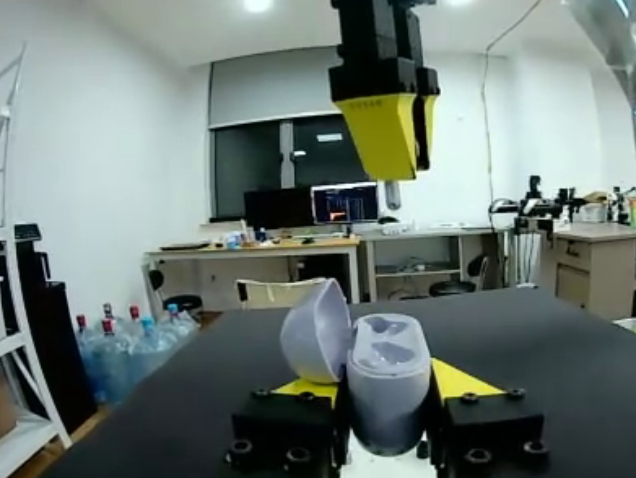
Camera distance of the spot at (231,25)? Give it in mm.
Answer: 2308 millimetres
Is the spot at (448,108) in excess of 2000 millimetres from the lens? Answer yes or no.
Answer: Yes
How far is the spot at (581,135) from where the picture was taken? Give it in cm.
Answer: 224.3 centimetres
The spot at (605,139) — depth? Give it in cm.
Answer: 227.0 centimetres
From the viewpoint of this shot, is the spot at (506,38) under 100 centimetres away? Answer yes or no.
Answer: No
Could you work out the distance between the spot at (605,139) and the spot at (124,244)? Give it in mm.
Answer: 4258 millimetres
